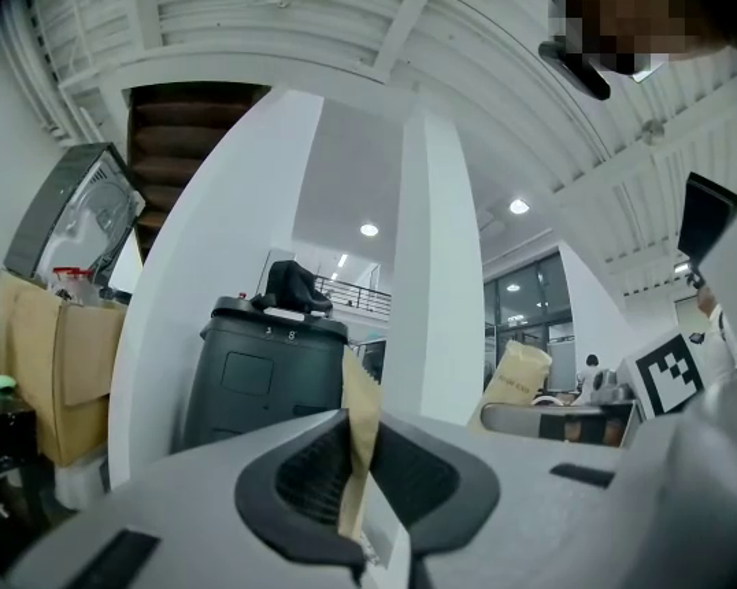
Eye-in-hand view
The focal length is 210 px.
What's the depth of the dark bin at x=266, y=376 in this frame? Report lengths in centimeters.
58.2 centimeters
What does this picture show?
A black gripper holds a piece of tan paper in a white-walled indoor space, with a large dark container behind it.
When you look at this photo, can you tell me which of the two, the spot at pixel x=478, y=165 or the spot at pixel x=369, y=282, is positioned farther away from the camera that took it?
The spot at pixel x=369, y=282
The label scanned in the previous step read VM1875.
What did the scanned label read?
VM1875
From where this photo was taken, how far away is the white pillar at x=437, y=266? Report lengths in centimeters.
54.8 centimeters
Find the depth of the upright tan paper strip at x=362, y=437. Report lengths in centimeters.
9.0 centimeters
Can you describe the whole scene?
A gripper with dark jaws holds a piece of tan paper in the foreground, inside a large white room with a beamed ceiling and round ceiling lights. Behind it are a dark container with a black item on top and a white column, with an open cardboard box on the left. On the right are a tan paper bag, a black-and-white square marker and part of a person.
